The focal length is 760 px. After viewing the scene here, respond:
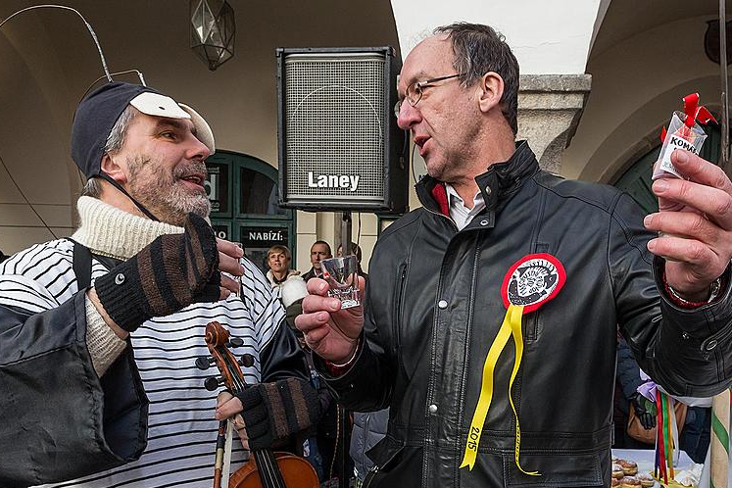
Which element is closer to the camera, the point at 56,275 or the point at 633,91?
the point at 56,275

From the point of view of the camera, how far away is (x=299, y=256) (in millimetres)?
8355

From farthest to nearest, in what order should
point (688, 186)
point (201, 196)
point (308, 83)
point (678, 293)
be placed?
point (308, 83)
point (201, 196)
point (678, 293)
point (688, 186)

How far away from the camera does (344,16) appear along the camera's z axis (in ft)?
25.6

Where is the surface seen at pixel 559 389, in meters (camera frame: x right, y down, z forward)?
(0.41, 0.31, 1.62)

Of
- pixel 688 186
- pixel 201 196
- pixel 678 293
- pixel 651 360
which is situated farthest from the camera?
pixel 201 196

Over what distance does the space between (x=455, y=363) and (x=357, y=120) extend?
1483mm

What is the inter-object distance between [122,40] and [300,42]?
6.37ft

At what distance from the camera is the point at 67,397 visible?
1459 mm

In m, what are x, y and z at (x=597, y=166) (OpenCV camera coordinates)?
(2.51, -0.85, 8.24)

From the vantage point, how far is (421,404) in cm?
172

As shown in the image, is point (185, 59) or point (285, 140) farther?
point (185, 59)

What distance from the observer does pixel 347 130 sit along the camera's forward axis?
2.95 m

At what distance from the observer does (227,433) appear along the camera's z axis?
5.86 ft

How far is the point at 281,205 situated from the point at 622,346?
8.16 feet

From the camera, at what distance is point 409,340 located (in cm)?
177

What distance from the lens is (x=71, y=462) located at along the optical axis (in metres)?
1.46

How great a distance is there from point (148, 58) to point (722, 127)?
26.6 feet

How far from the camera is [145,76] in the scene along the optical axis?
839 centimetres

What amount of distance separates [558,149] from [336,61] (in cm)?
101

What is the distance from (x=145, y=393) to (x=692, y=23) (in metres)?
7.84

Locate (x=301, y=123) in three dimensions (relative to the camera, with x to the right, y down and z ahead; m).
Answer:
(-0.26, -0.48, 3.00)

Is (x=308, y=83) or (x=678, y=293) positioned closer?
(x=678, y=293)
